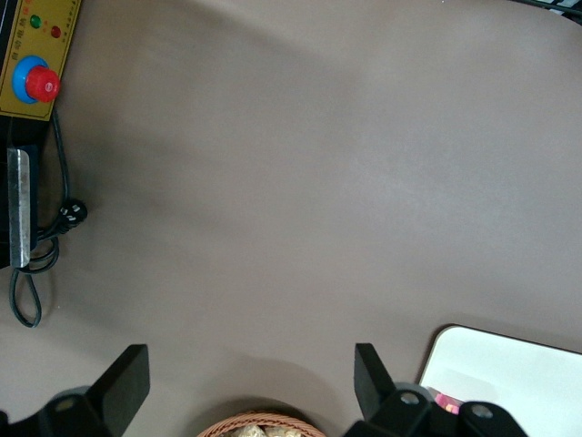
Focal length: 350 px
**Between point (195, 24) and point (341, 112), how far is it, in meters? Format: JSON**
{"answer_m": 0.228}

**Between point (171, 109) and point (69, 231), how far is it, in meters? Format: JSON**
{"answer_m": 0.241}

**Between point (287, 209) and point (216, 259), how far is it, in meters? Format: JSON**
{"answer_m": 0.129}

